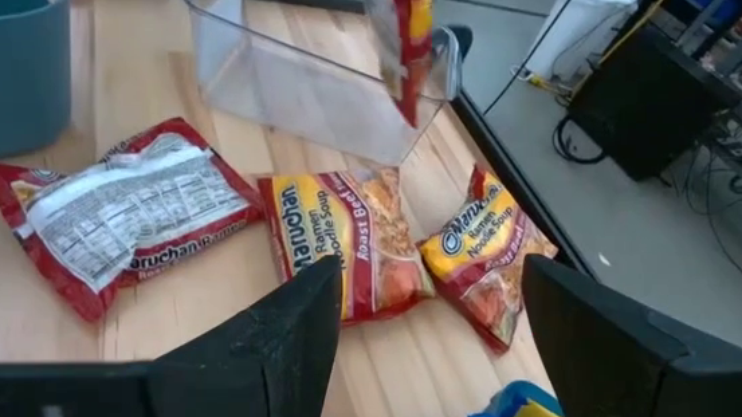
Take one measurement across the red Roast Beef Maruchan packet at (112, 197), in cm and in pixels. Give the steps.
Actual size ≈ 14.1 cm
Endpoints: (27, 251), (204, 141)
Size in the image = √((204 − 27)² + (251 − 141)²) = 208 px
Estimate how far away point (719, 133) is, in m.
2.286
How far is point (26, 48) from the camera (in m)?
0.276
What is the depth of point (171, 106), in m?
0.400
